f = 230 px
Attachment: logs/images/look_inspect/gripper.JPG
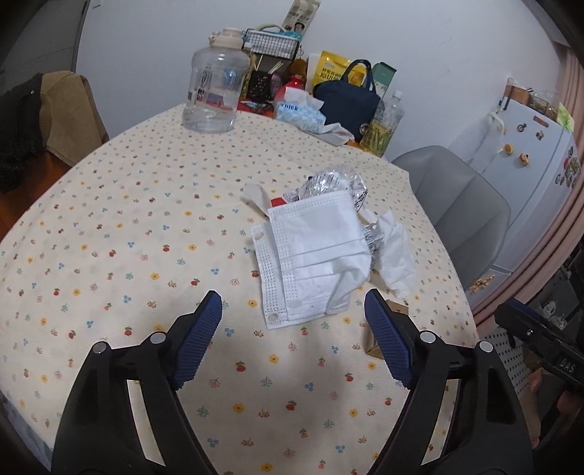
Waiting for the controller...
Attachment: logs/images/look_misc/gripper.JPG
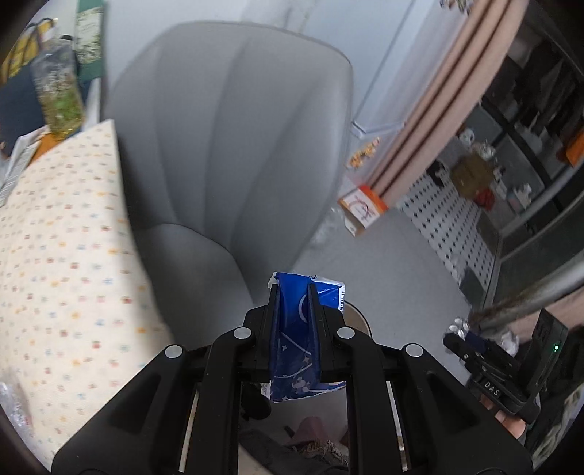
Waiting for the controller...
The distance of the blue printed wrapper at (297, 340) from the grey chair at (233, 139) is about 323 millimetres.
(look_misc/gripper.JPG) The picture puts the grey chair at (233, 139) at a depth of 334 millimetres.
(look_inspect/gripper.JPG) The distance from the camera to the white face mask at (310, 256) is 179 millimetres.
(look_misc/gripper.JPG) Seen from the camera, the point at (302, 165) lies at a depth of 275 millimetres.
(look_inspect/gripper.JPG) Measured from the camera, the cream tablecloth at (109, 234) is 172 millimetres away.
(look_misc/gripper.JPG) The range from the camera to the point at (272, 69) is 259 millimetres.
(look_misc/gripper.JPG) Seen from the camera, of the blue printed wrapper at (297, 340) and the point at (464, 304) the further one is the point at (464, 304).
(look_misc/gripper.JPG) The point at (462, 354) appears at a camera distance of 168 millimetres.
